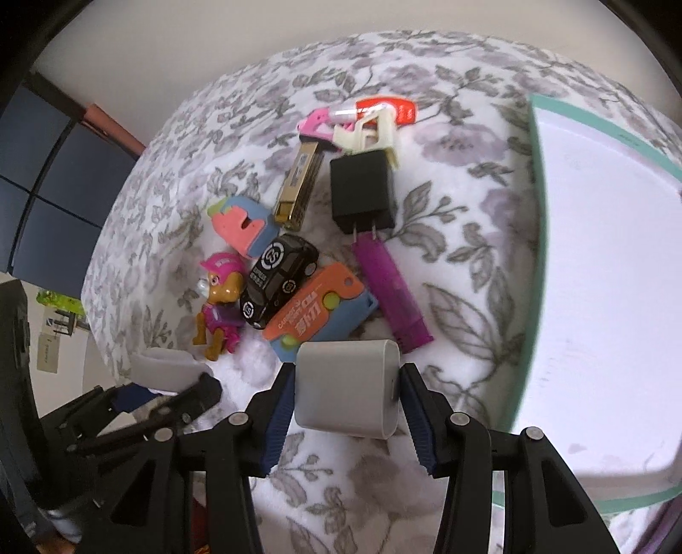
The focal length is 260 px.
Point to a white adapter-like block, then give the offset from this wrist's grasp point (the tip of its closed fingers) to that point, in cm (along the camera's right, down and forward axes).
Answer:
[347,390], offset (0.0, -0.1, -3.1)

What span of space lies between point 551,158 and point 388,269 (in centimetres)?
16.9

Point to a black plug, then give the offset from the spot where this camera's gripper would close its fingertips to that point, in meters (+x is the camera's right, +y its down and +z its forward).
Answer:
[362,191], offset (0.010, -0.106, 0.028)

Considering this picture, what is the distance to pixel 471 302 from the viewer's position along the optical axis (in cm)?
14.6

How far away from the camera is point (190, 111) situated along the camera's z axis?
1.397 ft

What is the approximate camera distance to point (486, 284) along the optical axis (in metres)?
0.145

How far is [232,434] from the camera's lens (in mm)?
66

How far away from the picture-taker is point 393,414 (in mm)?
104

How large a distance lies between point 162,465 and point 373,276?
145 millimetres

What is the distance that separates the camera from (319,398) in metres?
0.102

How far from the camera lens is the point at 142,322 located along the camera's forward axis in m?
0.262

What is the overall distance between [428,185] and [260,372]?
0.186 meters

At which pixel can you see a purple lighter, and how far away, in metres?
(390, 293), 0.154 metres

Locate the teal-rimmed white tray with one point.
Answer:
(596, 298)

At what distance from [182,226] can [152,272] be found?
7.5cm

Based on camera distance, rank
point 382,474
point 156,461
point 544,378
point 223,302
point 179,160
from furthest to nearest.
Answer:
1. point 179,160
2. point 223,302
3. point 382,474
4. point 544,378
5. point 156,461

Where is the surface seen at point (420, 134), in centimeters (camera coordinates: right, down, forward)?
(6.4, -14.1, 18.6)

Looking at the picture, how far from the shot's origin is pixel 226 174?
0.261 meters

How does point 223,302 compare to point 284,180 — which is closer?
point 223,302

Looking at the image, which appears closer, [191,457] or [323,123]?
[191,457]

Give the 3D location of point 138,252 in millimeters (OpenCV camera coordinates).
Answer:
(-321, -74, 310)
